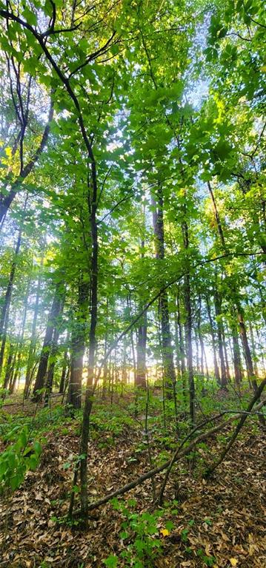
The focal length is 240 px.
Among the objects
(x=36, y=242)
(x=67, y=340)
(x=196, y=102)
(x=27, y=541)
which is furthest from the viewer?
(x=36, y=242)

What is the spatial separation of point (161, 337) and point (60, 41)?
4610 mm

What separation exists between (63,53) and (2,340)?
10.8 metres

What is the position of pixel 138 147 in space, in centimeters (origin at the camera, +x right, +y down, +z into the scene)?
(6, -147, 260)

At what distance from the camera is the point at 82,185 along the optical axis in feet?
9.87

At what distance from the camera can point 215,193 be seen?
11.8 meters

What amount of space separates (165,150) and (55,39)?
146cm

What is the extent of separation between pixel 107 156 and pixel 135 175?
1.22ft

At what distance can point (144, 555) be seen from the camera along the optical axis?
2.68 metres

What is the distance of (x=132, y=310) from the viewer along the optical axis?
4.52 meters

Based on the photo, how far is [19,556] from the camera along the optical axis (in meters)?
2.71

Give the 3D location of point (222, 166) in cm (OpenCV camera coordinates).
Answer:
(96, -126, 259)

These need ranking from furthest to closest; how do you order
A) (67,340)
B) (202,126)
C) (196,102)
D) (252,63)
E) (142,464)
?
(196,102)
(67,340)
(142,464)
(252,63)
(202,126)

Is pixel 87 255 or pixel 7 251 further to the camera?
pixel 7 251

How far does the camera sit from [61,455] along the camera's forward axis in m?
4.26

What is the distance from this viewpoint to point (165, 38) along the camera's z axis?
4379mm

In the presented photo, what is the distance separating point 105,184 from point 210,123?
139 centimetres

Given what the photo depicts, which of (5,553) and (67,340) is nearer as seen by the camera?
(5,553)

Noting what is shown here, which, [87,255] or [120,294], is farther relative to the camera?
[120,294]

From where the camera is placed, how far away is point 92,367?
2.95 metres

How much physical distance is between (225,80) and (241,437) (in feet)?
25.9

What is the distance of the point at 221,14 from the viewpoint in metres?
3.67

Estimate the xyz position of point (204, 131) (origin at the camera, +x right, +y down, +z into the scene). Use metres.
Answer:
(0.72, -1.53, 2.41)
